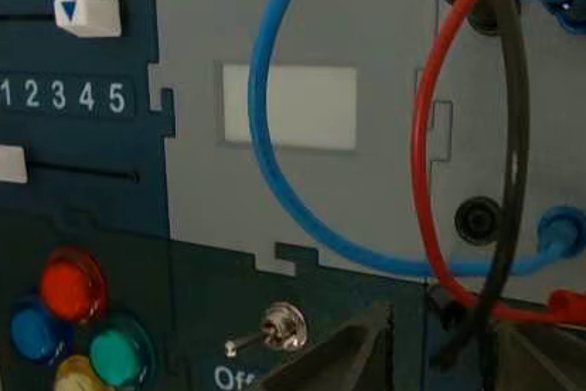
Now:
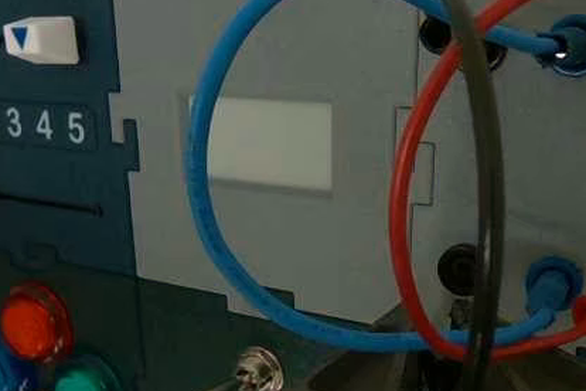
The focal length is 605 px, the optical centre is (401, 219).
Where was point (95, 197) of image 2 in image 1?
[132, 163]
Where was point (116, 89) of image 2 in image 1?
[155, 61]
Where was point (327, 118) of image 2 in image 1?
[351, 81]
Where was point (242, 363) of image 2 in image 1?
[269, 316]
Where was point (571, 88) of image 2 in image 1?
[579, 44]
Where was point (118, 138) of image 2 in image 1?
[155, 106]
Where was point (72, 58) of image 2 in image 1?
[116, 31]
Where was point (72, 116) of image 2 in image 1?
[113, 87]
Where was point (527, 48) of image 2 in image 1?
out of view
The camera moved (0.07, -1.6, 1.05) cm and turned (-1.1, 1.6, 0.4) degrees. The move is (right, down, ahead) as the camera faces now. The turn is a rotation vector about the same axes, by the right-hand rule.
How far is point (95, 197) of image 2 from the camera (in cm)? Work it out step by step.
Match in image 1: (132, 163)
Lens distortion: small
Corrected for the turn = (132, 163) rotated by (1.1, -1.6, -0.4) degrees = (111, 152)
Disparity in y = 152 - 197 = -45 px
Pixels from centre = 152 - 219 = -67 px
Depth = (focal length × move down - pixels from centre × move ahead) / disparity = (605 × (-1.6) - (-67) × 1.05) / (-45) = (-968 - (-70.35)) / (-45) = -897.65 / (-45) = 19.9 cm
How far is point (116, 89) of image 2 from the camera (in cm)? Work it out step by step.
Match in image 1: (155, 61)
Lens distortion: small
Corrected for the turn = (155, 61) rotated by (1.1, -1.6, -0.4) degrees = (133, 48)
Disparity in y = 48 - 89 = -41 px
Pixels from centre = 48 - 219 = -171 px
Depth = (focal length × move down - pixels from centre × move ahead) / disparity = (605 × (-1.6) - (-171) × 1.05) / (-41) = (-968 - (-179.55)) / (-41) = -788.45 / (-41) = 19.2 cm
